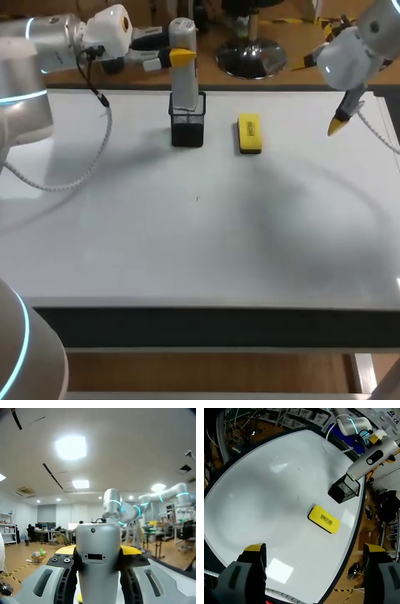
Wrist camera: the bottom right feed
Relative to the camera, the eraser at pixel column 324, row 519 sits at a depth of 27.0 centimeters.
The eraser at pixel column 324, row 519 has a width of 5.5 centimeters.
